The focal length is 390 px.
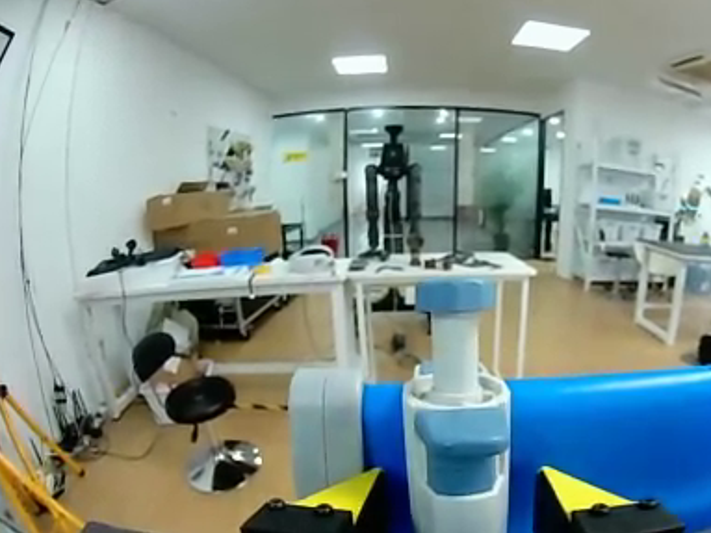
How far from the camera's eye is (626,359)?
2116 mm

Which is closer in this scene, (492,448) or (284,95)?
(492,448)

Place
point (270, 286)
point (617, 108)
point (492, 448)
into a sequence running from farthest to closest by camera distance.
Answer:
point (617, 108)
point (270, 286)
point (492, 448)

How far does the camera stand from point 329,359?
101.88 inches

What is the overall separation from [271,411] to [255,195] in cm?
367.5

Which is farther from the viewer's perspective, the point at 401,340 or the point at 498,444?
the point at 401,340

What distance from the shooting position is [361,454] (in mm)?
101

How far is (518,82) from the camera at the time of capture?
179.23 inches

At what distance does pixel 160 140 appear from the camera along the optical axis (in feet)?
9.68

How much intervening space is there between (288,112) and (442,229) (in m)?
2.93

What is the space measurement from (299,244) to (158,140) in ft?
7.35

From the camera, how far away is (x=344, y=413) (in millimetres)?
102

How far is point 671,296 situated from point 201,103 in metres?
5.33

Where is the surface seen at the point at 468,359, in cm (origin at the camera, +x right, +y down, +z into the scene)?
(2.4, 2.0, 8.1)

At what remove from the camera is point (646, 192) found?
3.69 metres

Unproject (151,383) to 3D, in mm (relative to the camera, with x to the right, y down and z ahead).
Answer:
(-1127, 552, 1847)

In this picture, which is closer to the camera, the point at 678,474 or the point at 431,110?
the point at 678,474

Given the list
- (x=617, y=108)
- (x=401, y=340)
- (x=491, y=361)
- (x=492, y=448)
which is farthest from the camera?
(x=617, y=108)

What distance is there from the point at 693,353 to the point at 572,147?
288.1 centimetres

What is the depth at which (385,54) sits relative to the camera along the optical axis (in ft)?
13.04

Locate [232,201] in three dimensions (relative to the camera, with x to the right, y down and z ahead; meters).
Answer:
(-1.447, -0.772, 4.415)

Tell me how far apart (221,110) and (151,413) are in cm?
321.6

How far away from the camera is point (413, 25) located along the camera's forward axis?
313.4 centimetres
